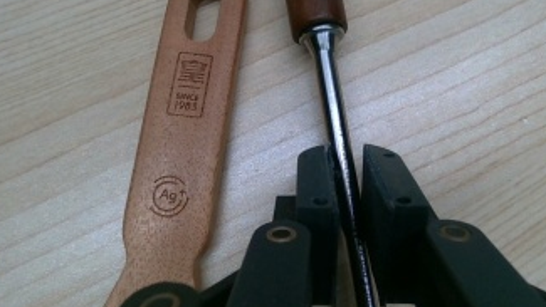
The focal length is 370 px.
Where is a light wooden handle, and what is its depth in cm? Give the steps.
Position in the image: (182, 123)
Edge pixels: (137, 155), (220, 177)
Span in the image = sqrt((220 - 137)^2 + (177 - 155)^2) = 86 px
Actual span ≈ 2.5 cm
Depth = focal length * actual span / span in the image = 370 * 2.5 / 86 = 10.8 cm
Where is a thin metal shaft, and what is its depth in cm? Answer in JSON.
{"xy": [333, 106], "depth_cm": 9.3}
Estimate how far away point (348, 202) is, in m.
0.09
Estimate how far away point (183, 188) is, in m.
0.10
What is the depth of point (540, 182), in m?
0.12
